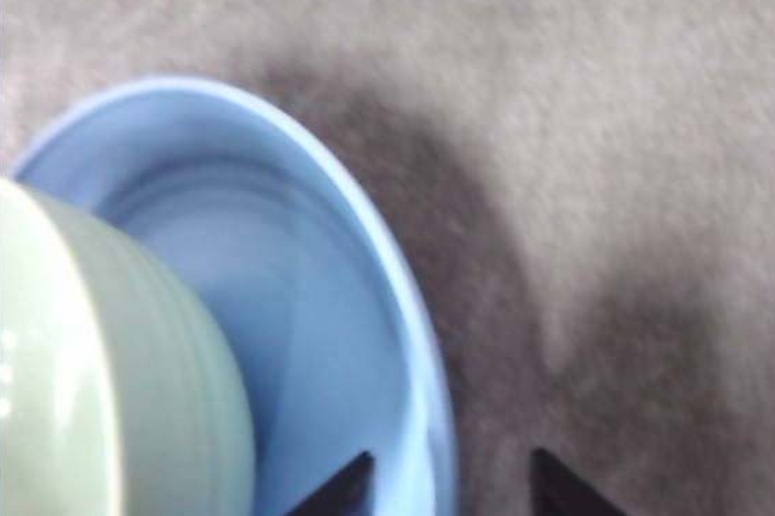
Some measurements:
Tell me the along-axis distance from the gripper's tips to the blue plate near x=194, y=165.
3.2 inches forward.
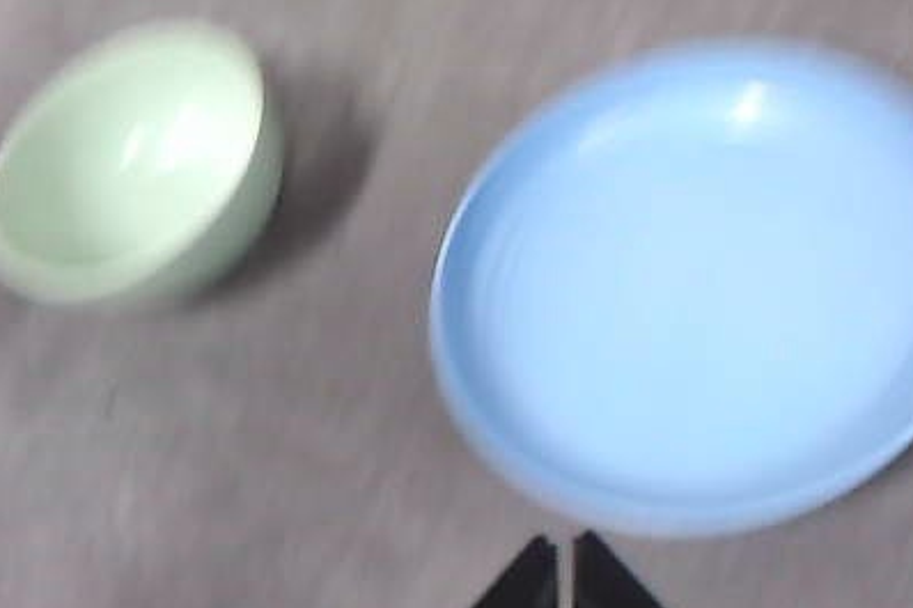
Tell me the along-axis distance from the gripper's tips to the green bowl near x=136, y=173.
15.5 inches forward.
